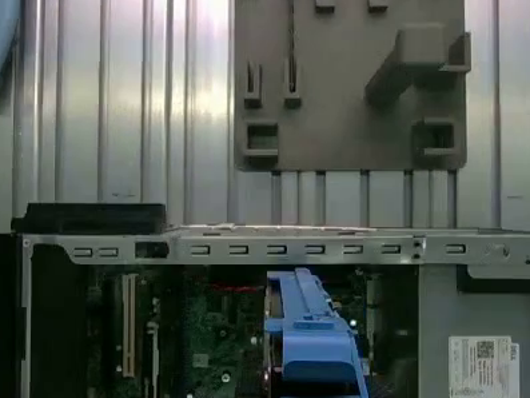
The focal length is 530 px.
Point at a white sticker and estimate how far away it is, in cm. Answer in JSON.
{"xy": [483, 362], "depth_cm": 31.8}
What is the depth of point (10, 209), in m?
0.486
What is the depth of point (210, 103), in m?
0.487
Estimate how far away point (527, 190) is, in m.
0.480
